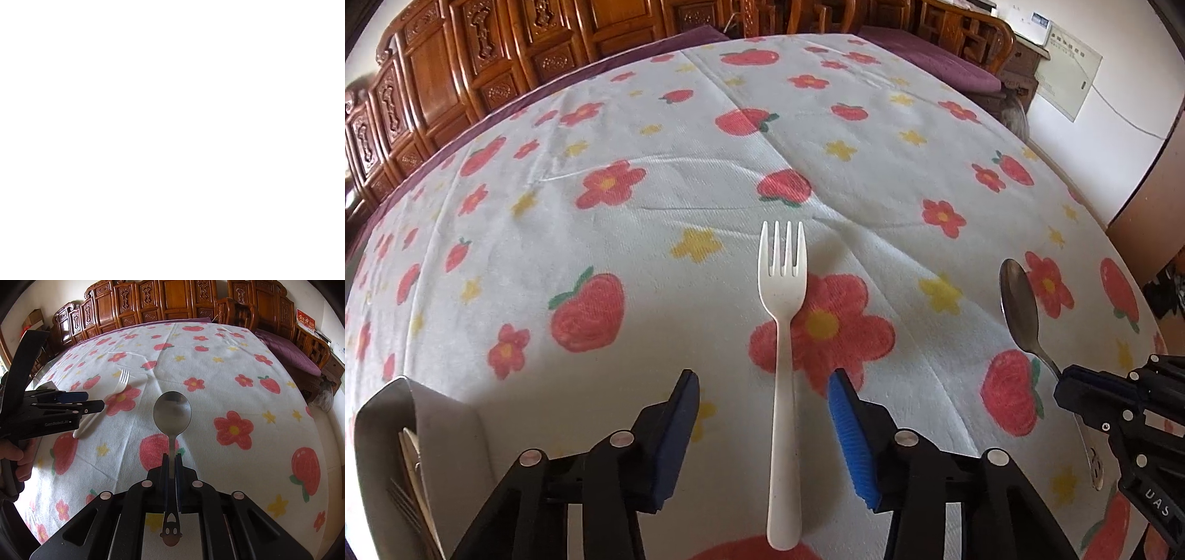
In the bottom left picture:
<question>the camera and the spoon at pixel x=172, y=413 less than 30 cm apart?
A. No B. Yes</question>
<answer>B</answer>
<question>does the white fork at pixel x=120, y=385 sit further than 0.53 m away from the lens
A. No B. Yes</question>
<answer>A</answer>
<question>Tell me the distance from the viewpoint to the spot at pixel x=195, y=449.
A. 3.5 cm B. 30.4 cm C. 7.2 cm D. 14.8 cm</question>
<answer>D</answer>
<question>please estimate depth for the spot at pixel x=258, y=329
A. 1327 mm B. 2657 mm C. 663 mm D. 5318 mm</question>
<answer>C</answer>
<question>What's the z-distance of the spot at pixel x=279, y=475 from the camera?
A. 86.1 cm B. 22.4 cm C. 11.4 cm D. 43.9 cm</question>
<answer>C</answer>
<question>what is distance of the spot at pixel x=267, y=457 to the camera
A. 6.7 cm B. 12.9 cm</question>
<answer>B</answer>
